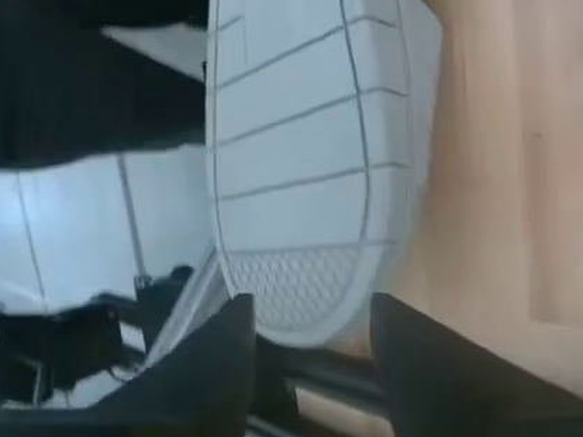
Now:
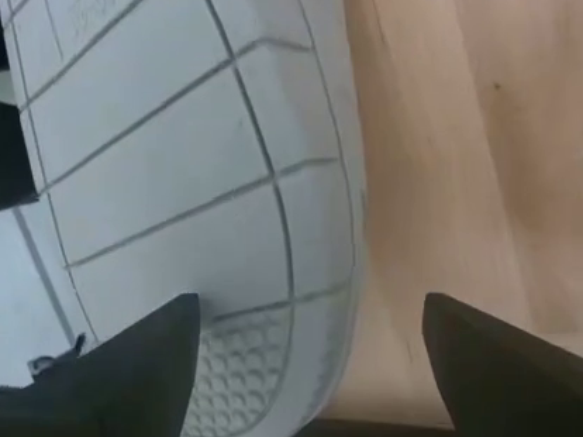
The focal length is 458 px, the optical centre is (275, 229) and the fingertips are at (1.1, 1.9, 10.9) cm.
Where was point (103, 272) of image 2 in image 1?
[246, 207]
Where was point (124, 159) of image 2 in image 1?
[274, 140]
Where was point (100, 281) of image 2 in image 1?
[242, 212]
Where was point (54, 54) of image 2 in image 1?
[241, 61]
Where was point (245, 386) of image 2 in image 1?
[319, 295]
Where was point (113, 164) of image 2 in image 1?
[266, 141]
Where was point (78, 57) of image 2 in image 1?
[258, 68]
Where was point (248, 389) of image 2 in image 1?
[321, 297]
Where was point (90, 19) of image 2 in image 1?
[271, 47]
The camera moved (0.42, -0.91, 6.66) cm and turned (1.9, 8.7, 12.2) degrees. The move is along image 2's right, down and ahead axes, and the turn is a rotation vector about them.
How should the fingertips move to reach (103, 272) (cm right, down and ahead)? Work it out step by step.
Same point in image 1: (246, 207)
Lens distortion: small
Without the rotation = (246, 207) rotated by (-1.9, -8.7, -12.2) degrees = (173, 236)
Shift in x = 173 - 103 = 70 px
Pixels from centre = 173 - 275 = -102 px
Depth = (focal length * move right - pixels from centre * move ahead) / shift = (458 * 0.42 - (-102) * 6.66) / 70 = (192.36 - (-679.32)) / 70 = 871.68 / 70 = 12.5 cm
Right of the camera = (x - centre x) * depth / focal length = (103 - 275) * 12.5 / 458 = -4.7 cm
Down from the camera = (y - centre y) * depth / focal length = (272 - 229) * 12.5 / 458 = 1.2 cm
From the fingertips = (right, down, depth) - fingertips = (-4.7, 1.2, 12.5) - (1.1, 1.9, 10.9) = (-5.8, -0.7, 1.6) cm
Between the fingers? no
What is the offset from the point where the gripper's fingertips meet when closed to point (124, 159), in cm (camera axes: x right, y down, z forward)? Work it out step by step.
Same point in image 1: (274, 140)
Lens distortion: small
Without the rotation = (274, 140) rotated by (-1.9, -8.7, -12.2) degrees = (187, 164)
Shift in x = 187 - 124 = 63 px
Pixels from centre = 187 - 275 = -88 px
Depth = (focal length * move right - pixels from centre * move ahead) / shift = (458 * 0.42 - (-88) * 6.66) / 63 = (192.36 - (-586.08)) / 63 = 778.44 / 63 = 12.4 cm
Right of the camera = (x - centre x) * depth / focal length = (124 - 275) * 12.4 / 458 = -4.1 cm
Down from the camera = (y - centre y) * depth / focal length = (159 - 229) * 12.4 / 458 = -1.9 cm
From the fingertips = (right, down, depth) - fingertips = (-4.1, -1.9, 12.4) - (1.1, 1.9, 10.9) = (-5.2, -3.8, 1.5) cm
Between the fingers? no
